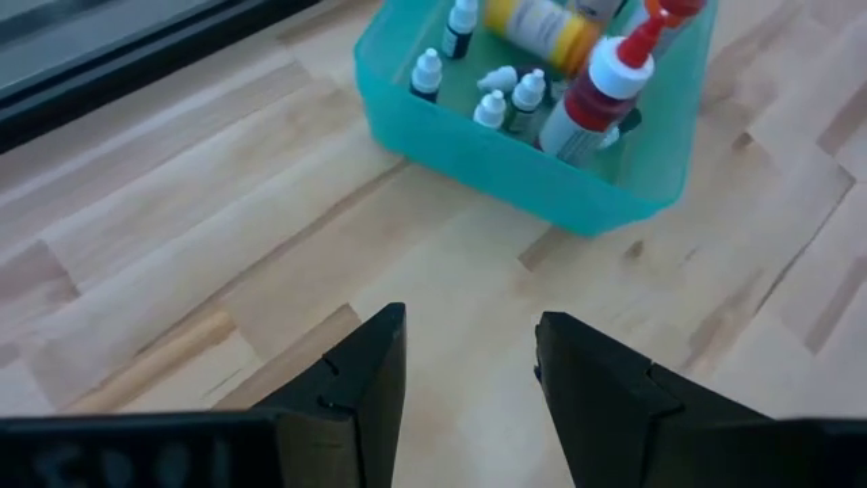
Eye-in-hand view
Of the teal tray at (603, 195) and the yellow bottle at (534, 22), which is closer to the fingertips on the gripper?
teal tray
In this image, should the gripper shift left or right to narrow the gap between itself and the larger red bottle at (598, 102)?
right
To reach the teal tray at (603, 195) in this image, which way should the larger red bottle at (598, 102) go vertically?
down
